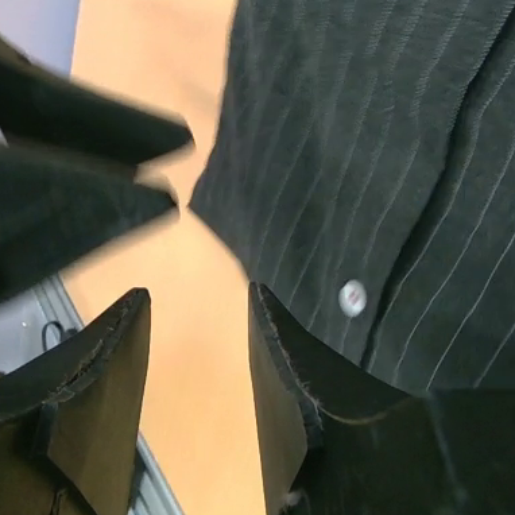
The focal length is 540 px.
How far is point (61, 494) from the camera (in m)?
0.063
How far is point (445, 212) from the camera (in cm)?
20.0
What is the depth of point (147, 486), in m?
0.431
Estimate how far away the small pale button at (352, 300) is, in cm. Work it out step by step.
Real span ≈ 1.7 cm
Edge pixels: (352, 279), (352, 317)
Span in the image = 317 − 279 = 38 px
Distance from the camera = focal length × real span ÷ span in the image = 540 × 1.7 ÷ 38 = 24.2 cm
